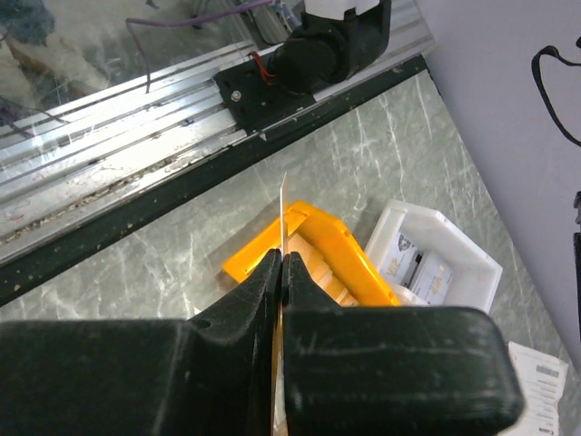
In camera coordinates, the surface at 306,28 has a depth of 35 cm.
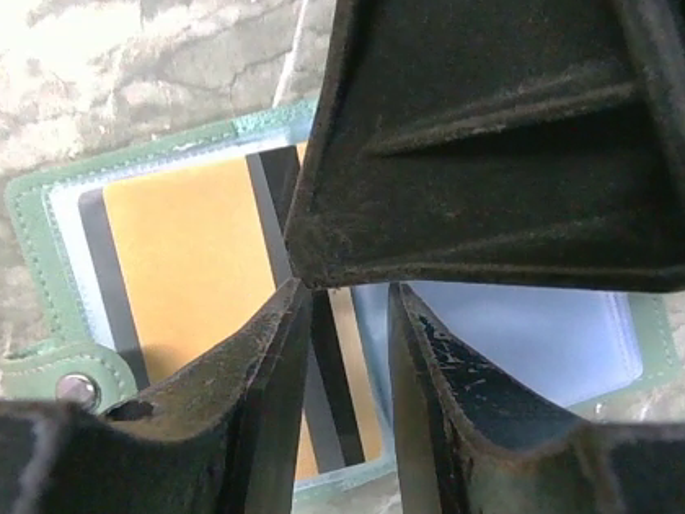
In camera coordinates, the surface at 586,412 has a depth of 19 cm.
